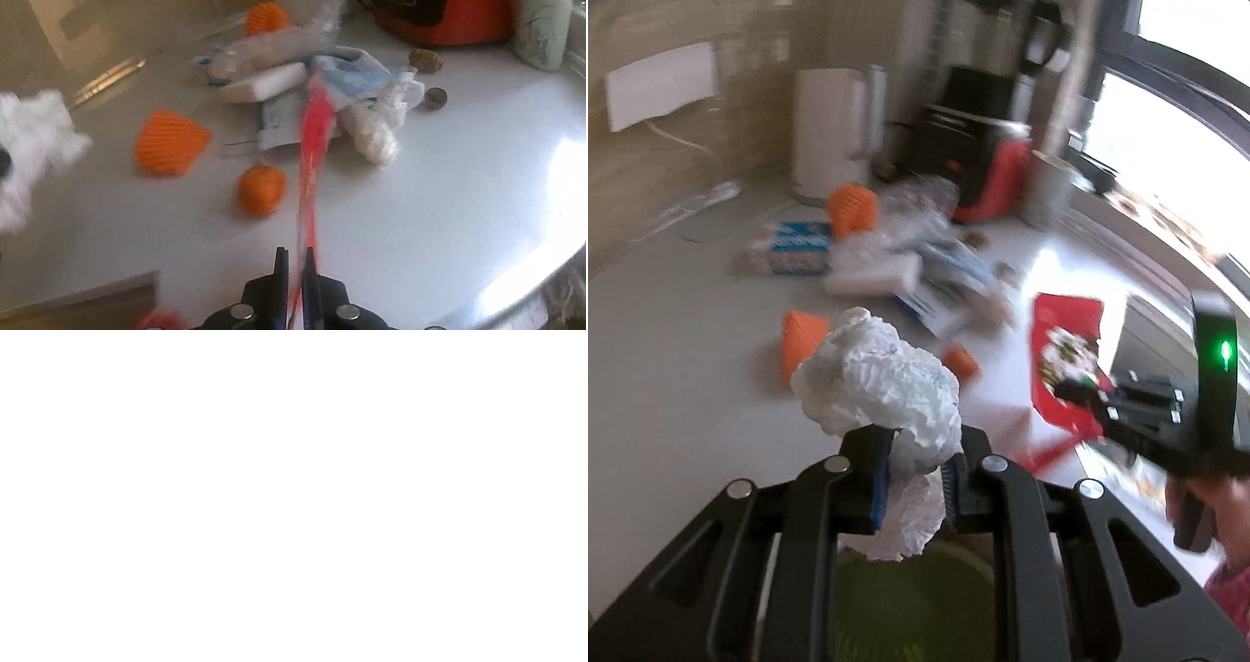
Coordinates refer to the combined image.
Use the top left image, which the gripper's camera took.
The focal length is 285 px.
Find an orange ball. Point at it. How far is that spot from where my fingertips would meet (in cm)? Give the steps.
Where the fingertips would meet: at (295, 263), depth ≈ 12.9 cm
Orange ball: at (261, 189), depth ≈ 19.4 cm
Ahead = object depth − fingertip depth = 19.4 − 12.9 = 6.5 cm
Right of the fingertips ≈ -2.3 cm
Down from the fingertips ≈ -3.3 cm
Total distance = √(ahead² + right² + down²) = √(6.5² + (-2.3)² + (-3.3)²) = 7.6 cm
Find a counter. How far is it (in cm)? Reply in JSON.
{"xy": [502, 167], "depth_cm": 18.6}
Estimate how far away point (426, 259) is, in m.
0.161
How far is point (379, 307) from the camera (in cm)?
15.0
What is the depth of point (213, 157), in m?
0.272
